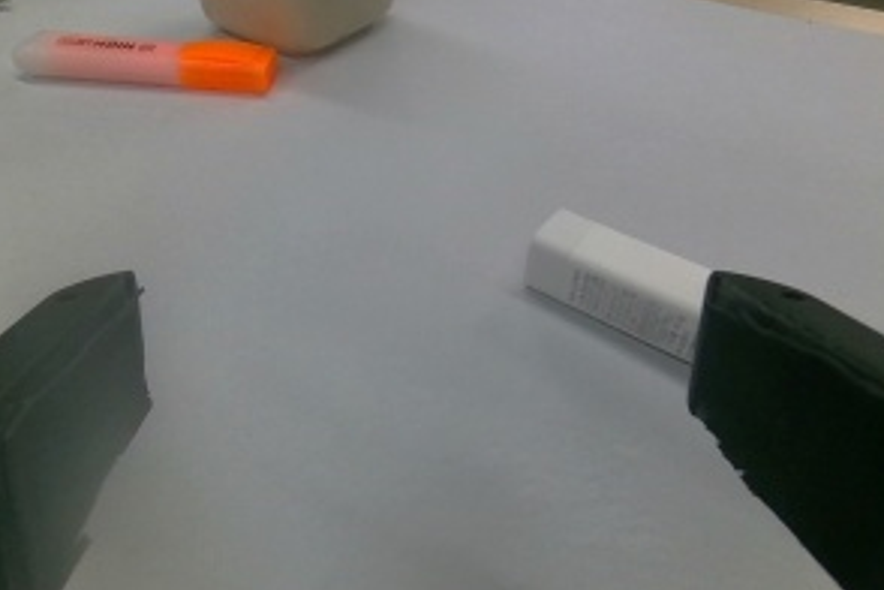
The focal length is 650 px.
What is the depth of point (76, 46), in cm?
29.3
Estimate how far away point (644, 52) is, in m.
0.315
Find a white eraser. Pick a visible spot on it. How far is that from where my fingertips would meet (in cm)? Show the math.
Where the fingertips would meet: at (411, 308), depth ≈ 11.2 cm
White eraser: at (632, 284), depth ≈ 17.3 cm
Forward = object depth − fingertip depth = 17.3 − 11.2 = 6.1 cm
Right of the fingertips ≈ 6.4 cm
Down from the fingertips ≈ -0.2 cm
Straight-line distance = √(forward² + right² + down²) = √(6.1² + 6.4² + (-0.2)²) = 8.8 cm
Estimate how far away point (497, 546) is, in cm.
14.2
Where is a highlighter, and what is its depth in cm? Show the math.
Location: (230, 67)
Edge pixels: (13, 54), (274, 68)
Size in pixels = √((274 − 13)² + (68 − 54)²) = 261 px
Actual size ≈ 12.2 cm
Depth = focal length × actual size ÷ size in pixels = 650 × 12.2 ÷ 261 = 30.4 cm
